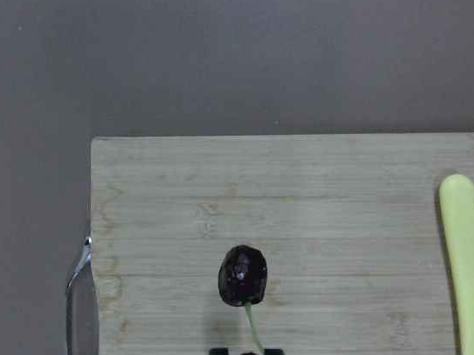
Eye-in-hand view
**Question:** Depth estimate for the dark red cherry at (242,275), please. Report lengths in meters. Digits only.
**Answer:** 0.175

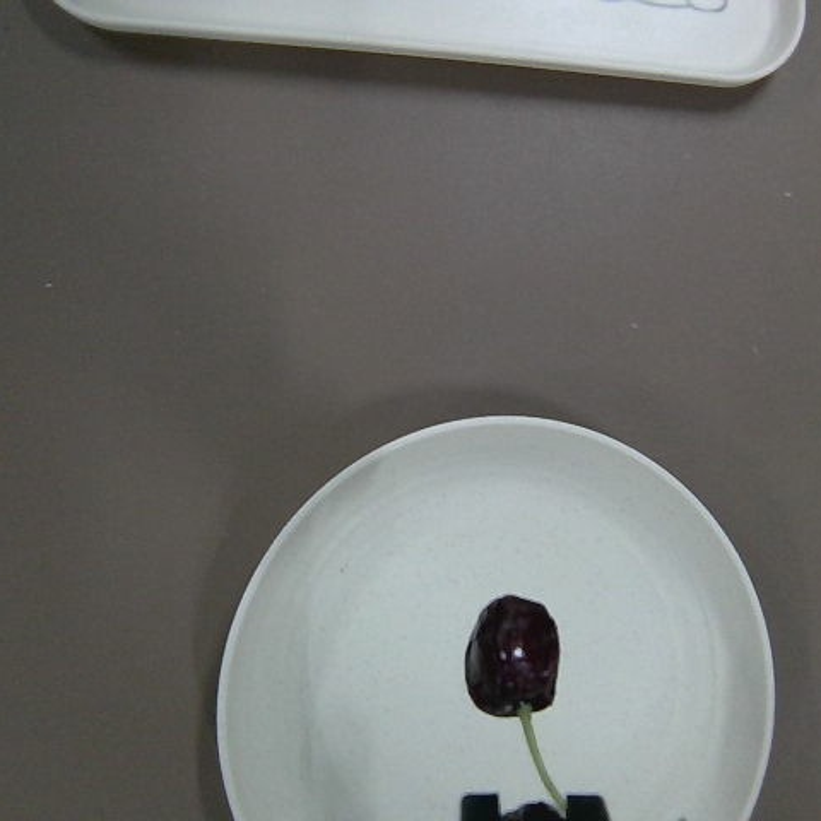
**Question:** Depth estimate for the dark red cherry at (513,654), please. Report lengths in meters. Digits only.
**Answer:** 0.171

